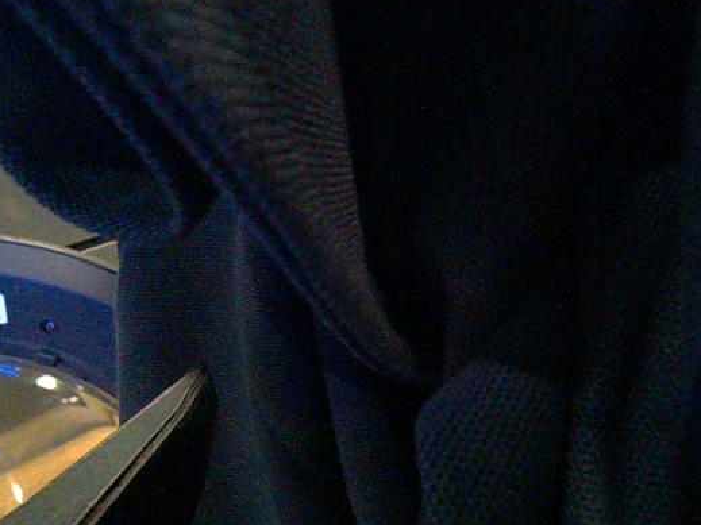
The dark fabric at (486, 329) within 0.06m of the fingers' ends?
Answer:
yes
